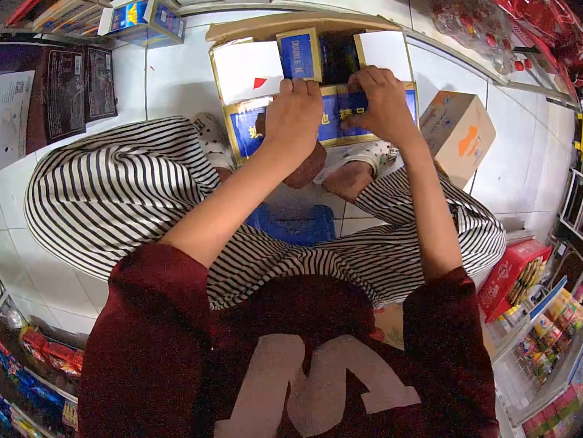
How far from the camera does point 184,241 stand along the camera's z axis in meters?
0.203

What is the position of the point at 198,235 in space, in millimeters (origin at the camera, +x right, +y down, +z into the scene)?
(-87, 16, 208)

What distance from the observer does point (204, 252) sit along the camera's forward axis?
0.215 metres

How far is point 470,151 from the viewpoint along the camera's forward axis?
424mm

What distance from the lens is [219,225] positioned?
0.708 ft

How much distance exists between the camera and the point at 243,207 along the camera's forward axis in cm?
22.7

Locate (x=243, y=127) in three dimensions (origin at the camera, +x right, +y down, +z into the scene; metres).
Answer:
(-0.068, -0.132, 0.314)

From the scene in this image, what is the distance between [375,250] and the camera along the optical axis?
0.385 meters

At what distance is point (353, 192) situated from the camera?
0.462 metres

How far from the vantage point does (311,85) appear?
0.266 m

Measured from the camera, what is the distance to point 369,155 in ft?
1.571
